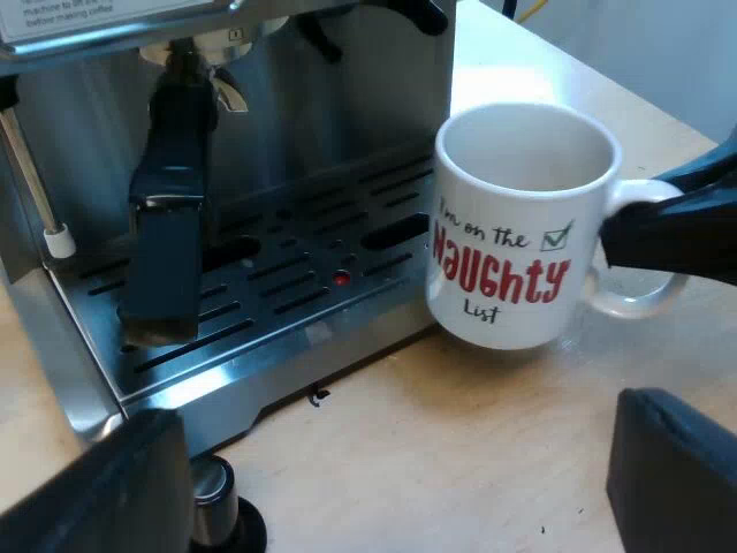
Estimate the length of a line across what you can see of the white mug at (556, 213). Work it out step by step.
Actual size ≈ 11.3 cm
Edges: (556, 105), (556, 336)
Apparent size = 336 − 105 = 231 px
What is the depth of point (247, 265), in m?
0.41
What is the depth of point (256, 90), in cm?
39.9
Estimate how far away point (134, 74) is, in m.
0.35
